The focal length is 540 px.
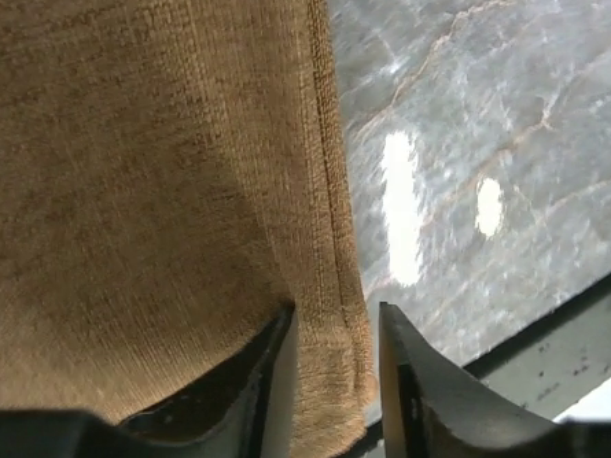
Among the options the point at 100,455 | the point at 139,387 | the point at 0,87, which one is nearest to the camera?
the point at 100,455

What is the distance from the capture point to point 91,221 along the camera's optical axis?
0.349 ft

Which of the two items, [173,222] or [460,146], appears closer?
[173,222]

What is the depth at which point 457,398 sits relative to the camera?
0.275 feet

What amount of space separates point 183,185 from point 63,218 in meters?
0.02

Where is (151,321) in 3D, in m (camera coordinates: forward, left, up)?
(0.126, 0.035, -0.021)

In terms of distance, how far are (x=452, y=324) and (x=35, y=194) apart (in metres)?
0.16

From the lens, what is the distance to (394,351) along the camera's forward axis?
110 millimetres

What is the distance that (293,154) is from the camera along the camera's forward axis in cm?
11.7

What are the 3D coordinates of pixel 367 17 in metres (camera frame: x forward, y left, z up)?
(0.113, -0.013, 0.044)

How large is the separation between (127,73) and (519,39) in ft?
0.32

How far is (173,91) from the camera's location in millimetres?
100

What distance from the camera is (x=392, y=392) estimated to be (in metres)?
0.11

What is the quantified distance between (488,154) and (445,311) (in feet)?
0.22

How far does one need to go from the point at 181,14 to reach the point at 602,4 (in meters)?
0.12

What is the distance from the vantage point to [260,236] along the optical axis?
126 mm

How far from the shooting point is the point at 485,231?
0.18 meters

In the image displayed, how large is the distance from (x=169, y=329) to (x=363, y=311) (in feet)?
0.19

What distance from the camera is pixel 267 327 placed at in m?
0.13

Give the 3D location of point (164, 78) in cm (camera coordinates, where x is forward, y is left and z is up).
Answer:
(9.8, 2.5, 2.6)

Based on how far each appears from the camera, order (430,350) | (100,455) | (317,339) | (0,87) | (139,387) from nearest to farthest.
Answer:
(100,455) → (0,87) → (430,350) → (139,387) → (317,339)

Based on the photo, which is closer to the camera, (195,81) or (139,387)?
(195,81)

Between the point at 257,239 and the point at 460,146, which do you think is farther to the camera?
the point at 460,146
